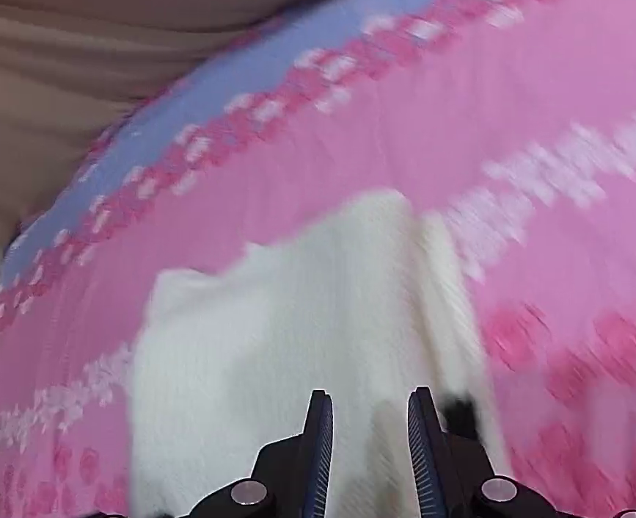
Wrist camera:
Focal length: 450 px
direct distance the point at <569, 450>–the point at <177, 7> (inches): 27.2
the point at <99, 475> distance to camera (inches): 14.5
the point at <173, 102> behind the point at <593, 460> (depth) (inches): 19.3
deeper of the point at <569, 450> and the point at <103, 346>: point at <103, 346>
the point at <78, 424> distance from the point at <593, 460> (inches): 18.3
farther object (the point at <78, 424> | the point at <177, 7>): point at <177, 7>
